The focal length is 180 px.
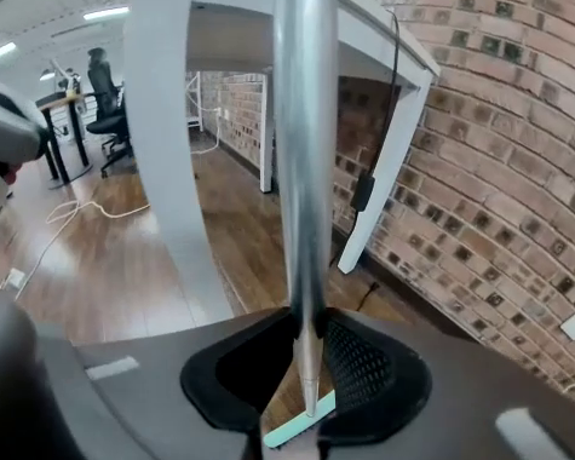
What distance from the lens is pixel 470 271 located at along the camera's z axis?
1.271 ft

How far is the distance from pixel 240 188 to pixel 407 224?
3.373ft

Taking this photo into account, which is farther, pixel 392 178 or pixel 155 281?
pixel 155 281

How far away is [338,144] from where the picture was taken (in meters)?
0.653

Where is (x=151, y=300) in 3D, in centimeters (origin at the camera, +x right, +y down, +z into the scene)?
(-50.0, 26.2, 58.0)

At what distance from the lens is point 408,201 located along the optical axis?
49.9cm

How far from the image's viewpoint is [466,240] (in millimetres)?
379

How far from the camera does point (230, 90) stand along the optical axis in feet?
4.199

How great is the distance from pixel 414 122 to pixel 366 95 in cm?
23.8

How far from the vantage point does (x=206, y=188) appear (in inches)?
46.70

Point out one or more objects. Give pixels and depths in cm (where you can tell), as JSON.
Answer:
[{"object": "broom", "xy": [306, 109]}, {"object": "table leg", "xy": [167, 133], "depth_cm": 13.7}, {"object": "black cable", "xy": [366, 191]}, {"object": "wooden floor", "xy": [102, 254]}, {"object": "brick wall", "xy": [524, 157]}]

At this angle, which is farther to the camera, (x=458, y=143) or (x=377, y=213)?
(x=377, y=213)

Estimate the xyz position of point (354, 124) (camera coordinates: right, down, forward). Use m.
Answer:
(0.232, -0.378, 0.559)

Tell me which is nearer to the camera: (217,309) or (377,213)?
(217,309)

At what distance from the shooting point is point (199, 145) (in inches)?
73.08

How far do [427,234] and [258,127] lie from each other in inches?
44.80

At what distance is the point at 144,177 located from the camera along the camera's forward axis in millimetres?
148

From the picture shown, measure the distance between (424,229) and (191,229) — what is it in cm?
61.0
